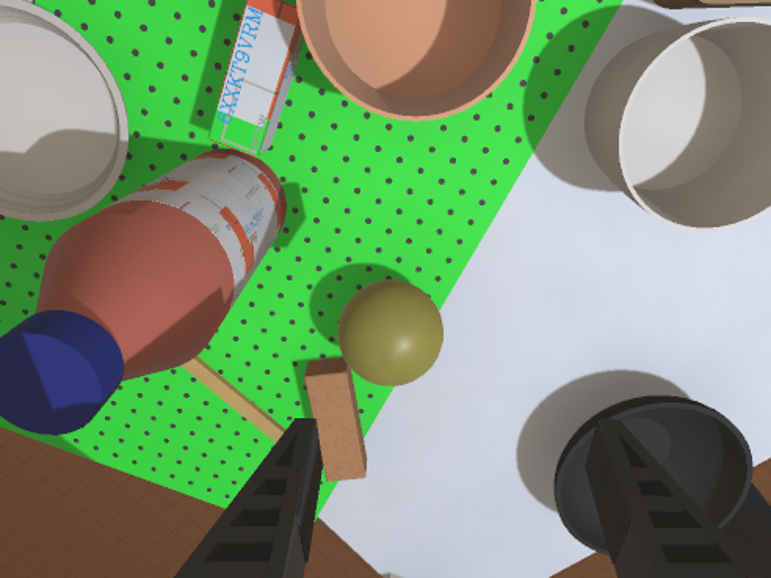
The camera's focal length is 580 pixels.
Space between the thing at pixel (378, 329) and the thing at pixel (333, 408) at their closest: 1.3 cm
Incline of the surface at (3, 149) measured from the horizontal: 0 deg
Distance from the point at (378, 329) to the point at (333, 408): 8.1 cm
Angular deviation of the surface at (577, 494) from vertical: 49 deg
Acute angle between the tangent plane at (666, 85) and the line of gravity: 90 deg
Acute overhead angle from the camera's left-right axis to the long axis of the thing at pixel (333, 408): 82 deg
